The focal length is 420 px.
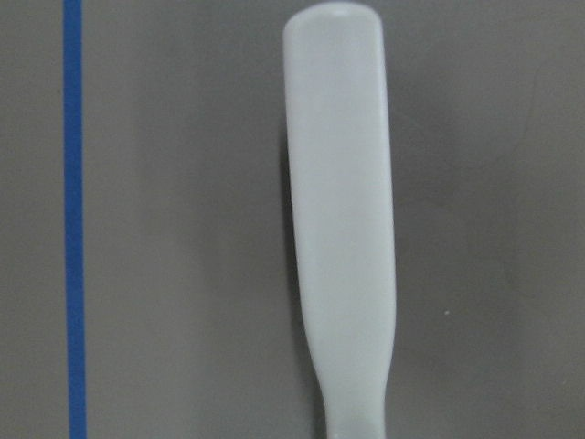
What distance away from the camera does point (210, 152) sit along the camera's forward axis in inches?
8.63

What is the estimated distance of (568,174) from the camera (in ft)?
0.692

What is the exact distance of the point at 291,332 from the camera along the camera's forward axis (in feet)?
0.738

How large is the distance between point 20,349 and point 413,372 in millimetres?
215

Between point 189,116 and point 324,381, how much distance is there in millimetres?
144

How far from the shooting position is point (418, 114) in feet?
0.695

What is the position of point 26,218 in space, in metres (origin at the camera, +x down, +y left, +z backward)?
(0.000, 0.144, -0.227)

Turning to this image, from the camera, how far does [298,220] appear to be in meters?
0.168

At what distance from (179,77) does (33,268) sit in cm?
13.0

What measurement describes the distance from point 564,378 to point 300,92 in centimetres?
19.9

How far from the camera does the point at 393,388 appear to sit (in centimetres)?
22.4

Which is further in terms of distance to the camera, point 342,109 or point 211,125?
point 211,125

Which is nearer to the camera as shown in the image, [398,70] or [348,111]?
[348,111]

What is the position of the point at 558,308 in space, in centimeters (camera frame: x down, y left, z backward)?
(4.7, -13.6, -21.7)

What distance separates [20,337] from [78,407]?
0.050m

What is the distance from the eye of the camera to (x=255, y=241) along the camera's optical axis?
0.728ft

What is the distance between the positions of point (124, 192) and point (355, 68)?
0.136 meters

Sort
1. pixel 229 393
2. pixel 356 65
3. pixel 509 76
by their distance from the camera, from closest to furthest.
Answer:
1. pixel 356 65
2. pixel 509 76
3. pixel 229 393

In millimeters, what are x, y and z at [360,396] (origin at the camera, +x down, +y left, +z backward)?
(71, -27, -168)

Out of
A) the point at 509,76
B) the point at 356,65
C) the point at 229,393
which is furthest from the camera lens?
the point at 229,393

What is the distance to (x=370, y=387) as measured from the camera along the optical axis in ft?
0.552

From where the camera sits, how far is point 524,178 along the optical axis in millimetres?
212

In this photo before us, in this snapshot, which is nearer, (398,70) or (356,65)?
(356,65)
